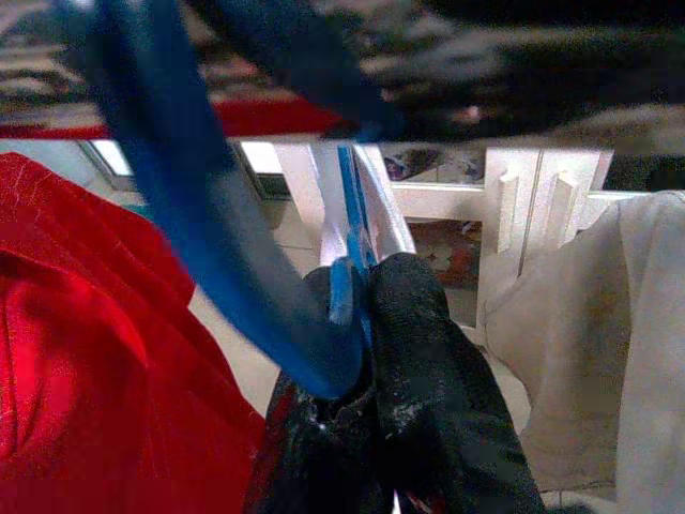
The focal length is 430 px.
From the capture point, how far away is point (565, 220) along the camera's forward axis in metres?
0.532

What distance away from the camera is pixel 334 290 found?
0.233 ft

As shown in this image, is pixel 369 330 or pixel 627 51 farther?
pixel 369 330

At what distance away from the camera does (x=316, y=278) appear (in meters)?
0.077

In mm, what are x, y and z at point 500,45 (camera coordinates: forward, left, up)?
(47, -17, 22)

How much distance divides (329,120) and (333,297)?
0.089ft

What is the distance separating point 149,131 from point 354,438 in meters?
0.046

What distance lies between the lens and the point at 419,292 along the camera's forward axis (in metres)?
0.074

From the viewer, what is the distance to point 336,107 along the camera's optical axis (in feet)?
0.195

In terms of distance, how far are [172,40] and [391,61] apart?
2.5 cm

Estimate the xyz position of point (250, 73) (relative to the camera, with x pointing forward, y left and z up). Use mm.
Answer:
(58, 12, 24)

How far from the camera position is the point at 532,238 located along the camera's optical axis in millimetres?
578

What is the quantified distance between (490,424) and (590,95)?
42 millimetres

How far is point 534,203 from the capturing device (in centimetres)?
54.1

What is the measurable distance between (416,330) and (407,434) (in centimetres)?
1.5

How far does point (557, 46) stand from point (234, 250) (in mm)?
43

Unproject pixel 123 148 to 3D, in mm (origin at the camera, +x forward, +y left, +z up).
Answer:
(46, 23, 11)

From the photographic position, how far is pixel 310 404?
5.7cm

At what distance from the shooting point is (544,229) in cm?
55.9
